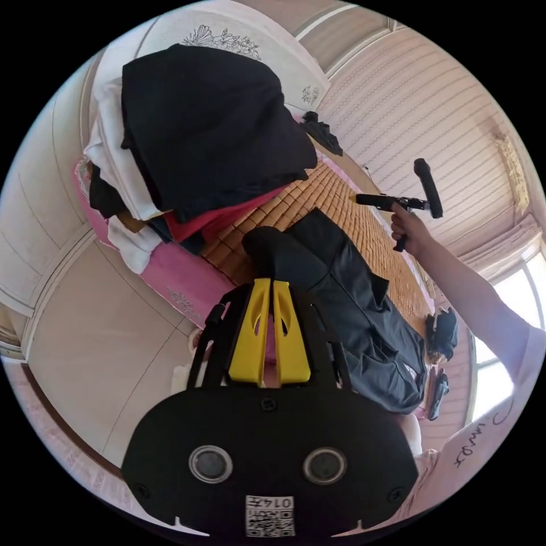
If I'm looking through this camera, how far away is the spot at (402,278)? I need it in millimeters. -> Close to 780 mm.
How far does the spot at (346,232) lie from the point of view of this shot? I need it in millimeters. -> 535 mm or so.
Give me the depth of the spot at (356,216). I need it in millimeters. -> Approximately 654 mm.
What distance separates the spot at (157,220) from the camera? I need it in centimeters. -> The depth is 17 cm.
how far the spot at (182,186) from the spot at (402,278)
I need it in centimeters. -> About 108 cm.
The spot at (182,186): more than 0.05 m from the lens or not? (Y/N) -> Y
